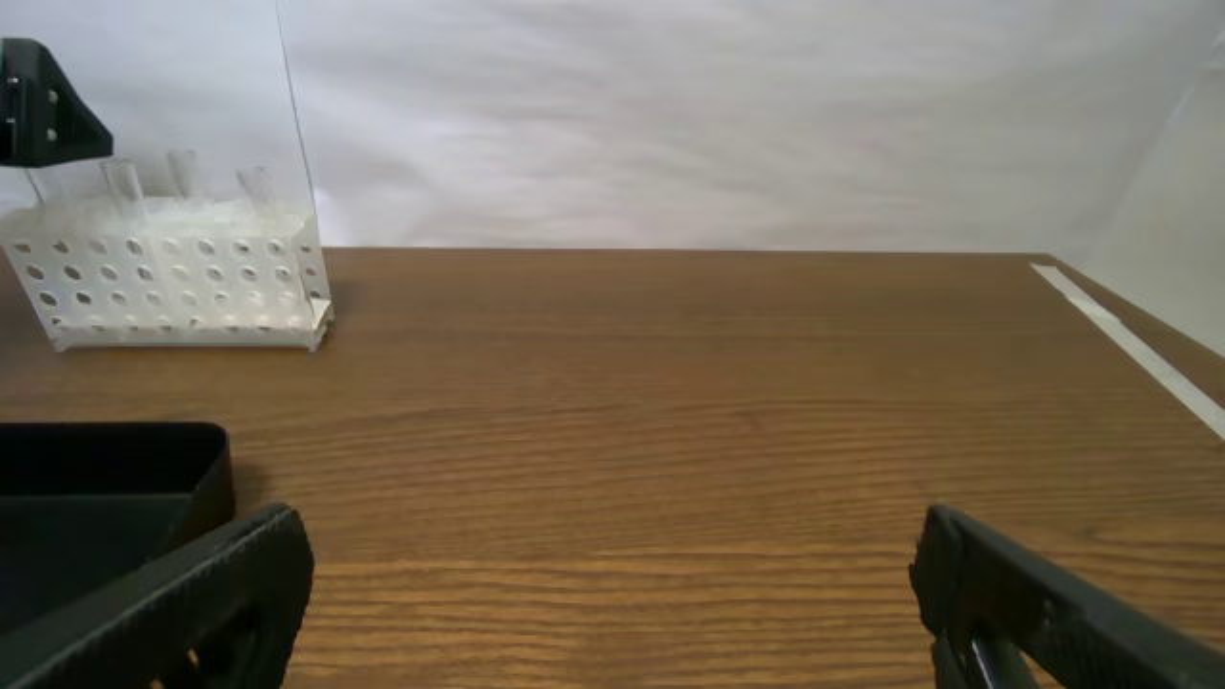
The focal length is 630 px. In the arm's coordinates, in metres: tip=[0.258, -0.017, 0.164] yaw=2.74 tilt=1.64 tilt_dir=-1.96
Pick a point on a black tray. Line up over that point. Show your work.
Black tray: pixel (117, 488)
Spot straight below the gripper: below the picture
Offset right in the picture ≈ -0.261 m
Offset up in the picture ≈ 0.152 m
Picture right, in the arm's axes = (cos(yaw), sin(yaw)) = (cos(2.74), sin(2.74)) = (-0.920, 0.391)
Picture up, in the arm's axes = (-sin(yaw), cos(yaw)) = (-0.391, -0.920)
Move = offset right · picture right + offset up · picture up = -0.261 · (-0.920, 0.391) + 0.152 · (-0.391, -0.920) = (0.181, -0.242) m
Target = tip + move = (0.258, -0.017) + (0.181, -0.242) = (0.439, -0.259) m
Distance to move = √(0.181² + (-0.242)²) = 0.302 m
Already lined up (within 0.02 m)? 0.302 ≥ 0.02, so no
